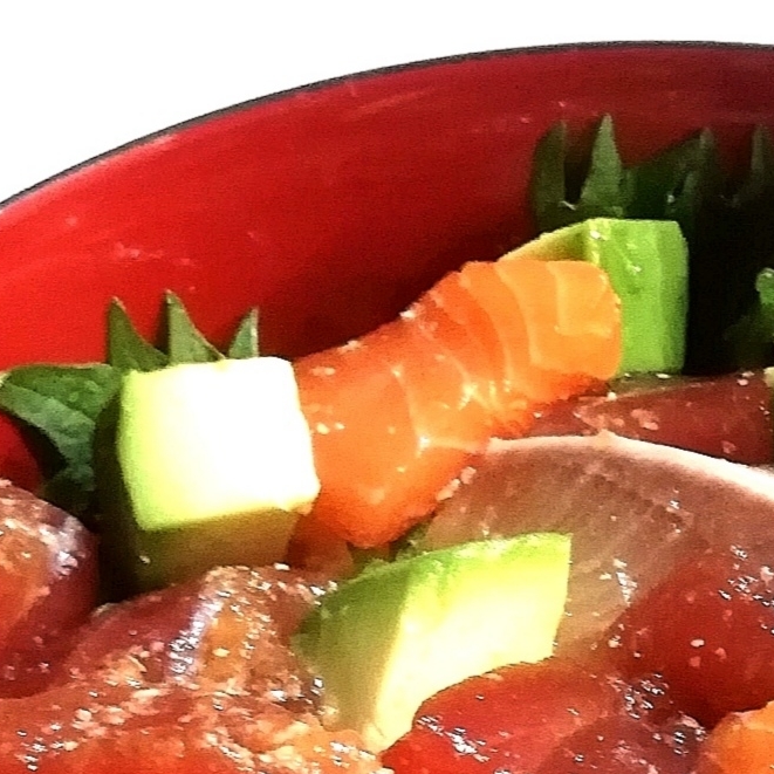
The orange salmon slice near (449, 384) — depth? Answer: It's 23.1 cm away.
